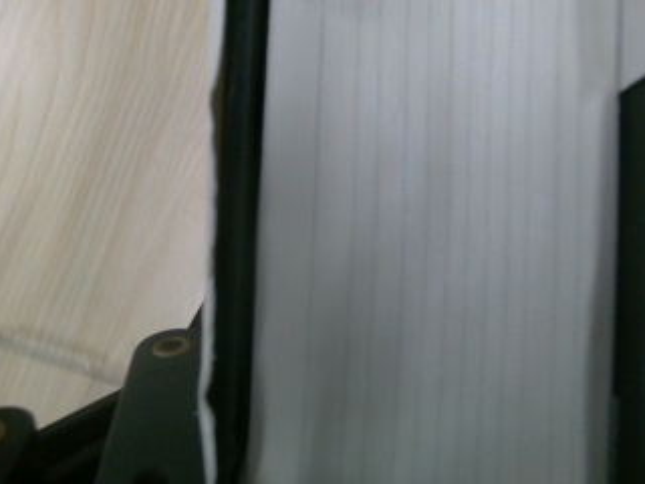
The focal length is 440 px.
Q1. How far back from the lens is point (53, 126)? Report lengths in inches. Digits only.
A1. 10.3

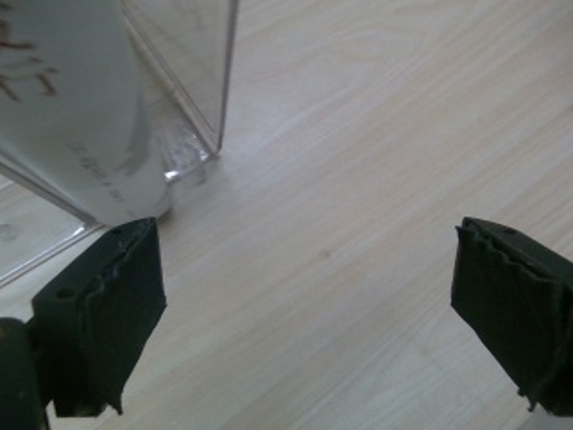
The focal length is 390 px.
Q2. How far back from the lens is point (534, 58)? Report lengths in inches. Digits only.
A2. 11.4

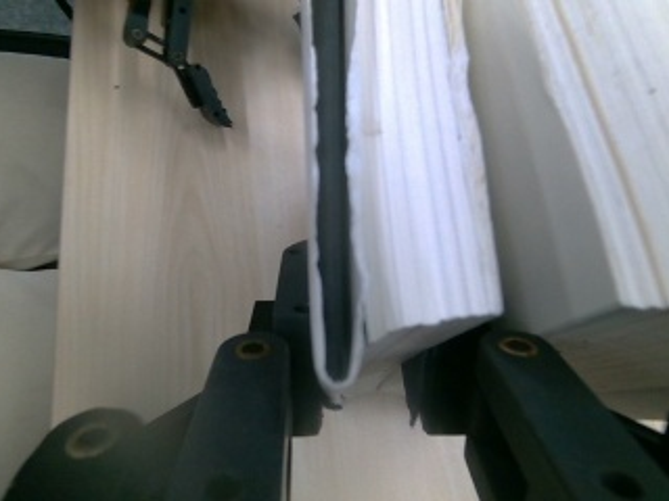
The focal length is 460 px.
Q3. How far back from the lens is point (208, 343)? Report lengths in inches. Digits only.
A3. 9.5

